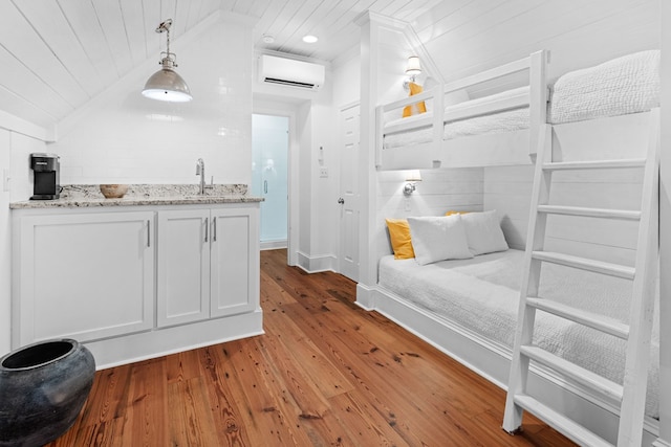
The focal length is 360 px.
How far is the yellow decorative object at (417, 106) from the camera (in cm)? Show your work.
Edge pixels: (412, 81), (406, 117)
Real size ≈ 32.8 cm
Apparent size = √((412 − 406)² + (117 − 81)²) = 36 px
Depth = focal length × real size / apparent size = 360 × 32.8 / 36 = 328.0 cm
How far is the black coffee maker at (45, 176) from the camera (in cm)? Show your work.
Edge pixels: (45, 153), (45, 199)
Real size ≈ 29.8 cm
Apparent size = 199 − 153 = 46 px
Depth = focal length × real size / apparent size = 360 × 29.8 / 46 = 233.2 cm
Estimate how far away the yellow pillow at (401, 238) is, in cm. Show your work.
Edge pixels: (396, 218), (404, 259)
Real size ≈ 36.7 cm
Apparent size = √((404 − 396)² + (259 − 218)²) = 42 px
Depth = focal length × real size / apparent size = 360 × 36.7 / 42 = 314.6 cm
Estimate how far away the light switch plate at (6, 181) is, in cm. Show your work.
Edge pixels: (6, 168), (6, 191)
Real size ≈ 12.0 cm
Apparent size = 191 − 168 = 23 px
Depth = focal length × real size / apparent size = 360 × 12.0 / 23 = 187.8 cm
